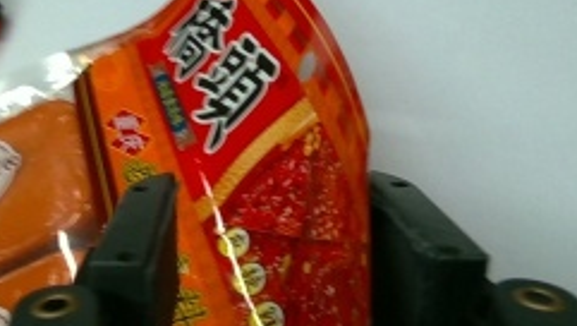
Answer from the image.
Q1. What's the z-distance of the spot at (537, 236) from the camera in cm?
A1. 13.2 centimetres

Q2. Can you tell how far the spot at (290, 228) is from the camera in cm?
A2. 12.8 centimetres

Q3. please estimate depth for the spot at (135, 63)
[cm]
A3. 18.9 centimetres

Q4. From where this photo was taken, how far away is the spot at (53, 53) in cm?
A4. 22.8 centimetres

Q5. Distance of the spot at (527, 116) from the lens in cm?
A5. 15.5 centimetres

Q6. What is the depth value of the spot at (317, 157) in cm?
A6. 13.4 centimetres

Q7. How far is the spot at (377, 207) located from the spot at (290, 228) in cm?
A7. 4.1 centimetres

